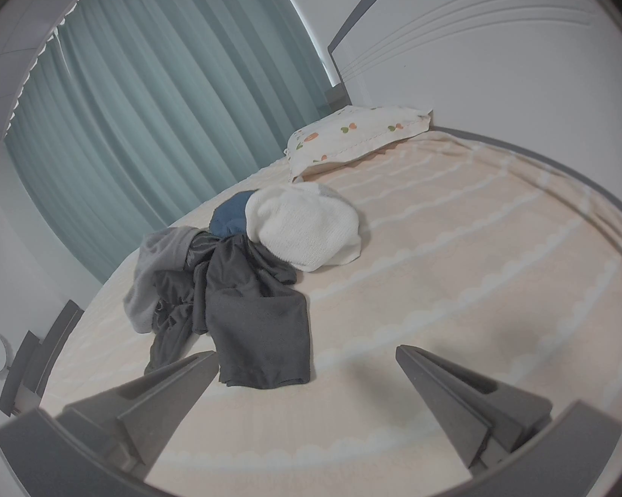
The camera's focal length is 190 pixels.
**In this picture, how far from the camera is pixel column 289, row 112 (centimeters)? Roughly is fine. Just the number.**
119

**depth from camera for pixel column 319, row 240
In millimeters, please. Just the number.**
232

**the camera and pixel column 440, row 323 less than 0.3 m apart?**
Yes

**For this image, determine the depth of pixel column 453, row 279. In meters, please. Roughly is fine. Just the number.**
0.17

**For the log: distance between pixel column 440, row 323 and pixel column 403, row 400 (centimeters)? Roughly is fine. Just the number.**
7

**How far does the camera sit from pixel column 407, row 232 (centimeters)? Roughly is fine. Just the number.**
24

